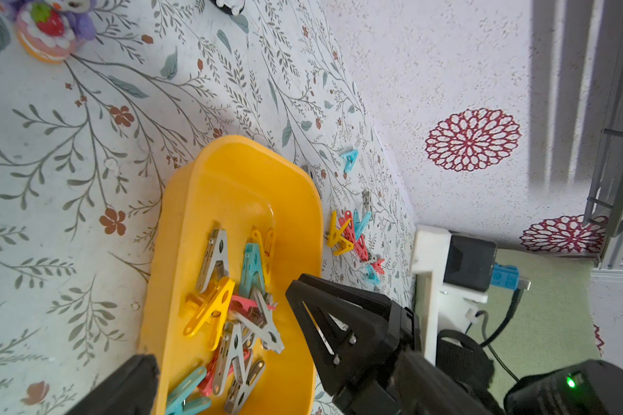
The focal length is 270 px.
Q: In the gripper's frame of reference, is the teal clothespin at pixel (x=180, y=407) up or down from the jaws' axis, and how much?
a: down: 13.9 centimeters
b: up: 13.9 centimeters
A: a
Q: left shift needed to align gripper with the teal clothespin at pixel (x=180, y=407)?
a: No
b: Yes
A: b
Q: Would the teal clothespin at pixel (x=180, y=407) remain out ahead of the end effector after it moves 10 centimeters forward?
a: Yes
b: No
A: b
